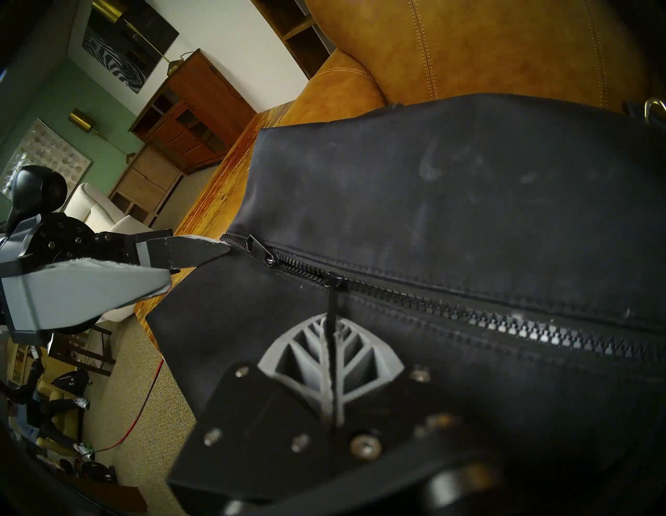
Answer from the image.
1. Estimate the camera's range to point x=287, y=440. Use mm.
It's 52mm away.
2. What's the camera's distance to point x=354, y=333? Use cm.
Somewhere near 9.7cm.
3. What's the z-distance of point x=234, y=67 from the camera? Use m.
Its depth is about 1.866m.
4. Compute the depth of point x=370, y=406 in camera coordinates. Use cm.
Roughly 6.3cm.
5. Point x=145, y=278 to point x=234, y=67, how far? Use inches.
Approximately 96.0in.
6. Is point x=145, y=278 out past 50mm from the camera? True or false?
true
